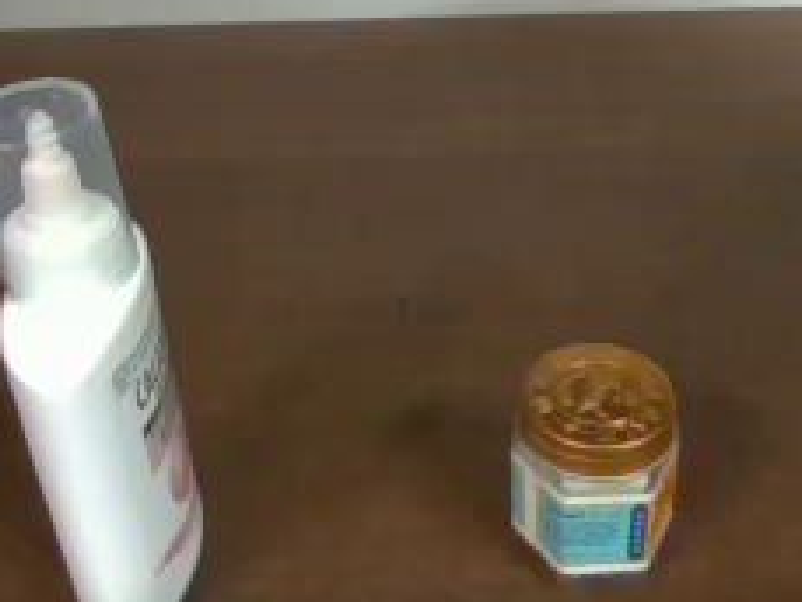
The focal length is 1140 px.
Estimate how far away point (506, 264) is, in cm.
42.6
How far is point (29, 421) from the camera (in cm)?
25.1
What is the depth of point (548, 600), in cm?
29.5
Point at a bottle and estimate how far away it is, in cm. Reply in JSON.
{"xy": [82, 334], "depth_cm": 24.0}
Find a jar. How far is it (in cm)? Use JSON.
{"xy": [597, 425], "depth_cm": 28.2}
